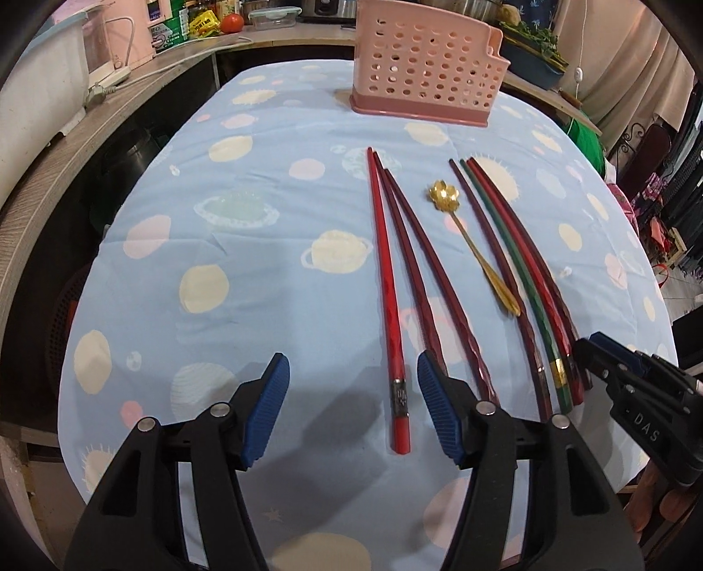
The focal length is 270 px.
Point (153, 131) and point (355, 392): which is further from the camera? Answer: Point (153, 131).
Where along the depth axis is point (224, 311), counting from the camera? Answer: 14.6 centimetres.
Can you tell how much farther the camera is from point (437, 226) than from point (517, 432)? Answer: 12.4 centimetres.
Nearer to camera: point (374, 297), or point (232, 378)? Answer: Point (232, 378).
